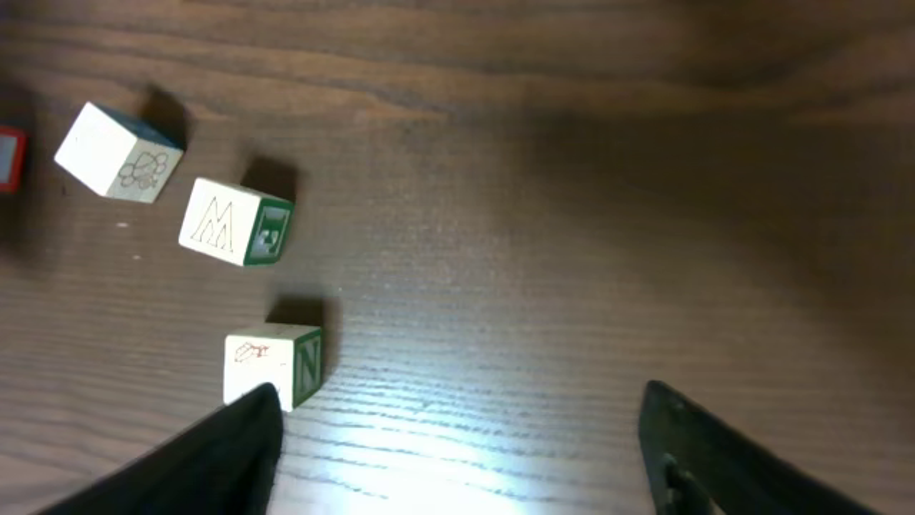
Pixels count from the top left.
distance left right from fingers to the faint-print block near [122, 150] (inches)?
left: 5.6 inches

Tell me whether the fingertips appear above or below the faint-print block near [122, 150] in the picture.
below

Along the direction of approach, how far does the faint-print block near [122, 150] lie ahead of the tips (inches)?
~4.8 inches

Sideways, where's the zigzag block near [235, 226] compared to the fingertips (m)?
left: 0.089 metres

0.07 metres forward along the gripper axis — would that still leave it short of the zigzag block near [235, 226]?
yes

